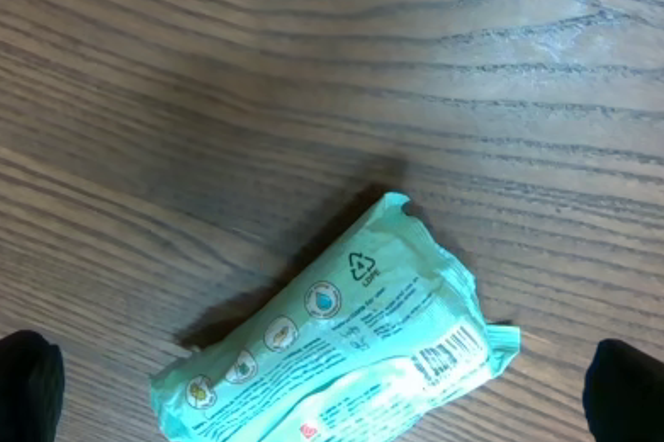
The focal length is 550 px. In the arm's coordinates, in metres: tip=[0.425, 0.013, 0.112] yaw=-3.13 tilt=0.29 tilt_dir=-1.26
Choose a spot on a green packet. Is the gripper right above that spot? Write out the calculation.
Green packet: pixel (369, 344)
Spot straight below the gripper: (343, 203)
Gap right in the picture ≈ 0.010 m
Gap up in the picture ≈ -0.044 m
Picture right, in the arm's axes = (cos(yaw), sin(yaw)) = (cos(-3.13), sin(-3.13)) = (-1.000, -0.012)
Picture up, in the arm's axes = (-sin(yaw), cos(yaw)) = (0.012, -1.000)
Move = gap right × picture right + gap up × picture up = 0.010 × (-1.000, -0.012) + (-0.044) × (0.012, -1.000) = (-0.011, 0.044) m
New position = tip + move = (0.425, 0.013) + (-0.011, 0.044) = (0.414, 0.057) m
Length of the move = √((-0.011)² + 0.044²) = 0.045 m
Lined up (within 0.02 m)? 0.045 ≥ 0.02, so no
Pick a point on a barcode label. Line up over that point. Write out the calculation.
Barcode label: pixel (452, 357)
Spot straight below the gripper: (343, 203)
Gap right in the picture ≈ 0.040 m
Gap up in the picture ≈ -0.050 m
Picture right, in the arm's axes = (cos(yaw), sin(yaw)) = (cos(-3.13), sin(-3.13)) = (-1.000, -0.012)
Picture up, in the arm's axes = (-sin(yaw), cos(yaw)) = (0.012, -1.000)
Move = gap right × picture right + gap up × picture up = 0.040 × (-1.000, -0.012) + (-0.050) × (0.012, -1.000) = (-0.041, 0.050) m
New position = tip + move = (0.425, 0.013) + (-0.041, 0.050) = (0.384, 0.063) m
Length of the move = √((-0.041)² + 0.050²) = 0.065 m
Already lined up (within 0.02 m)? 0.065 ≥ 0.02, so no
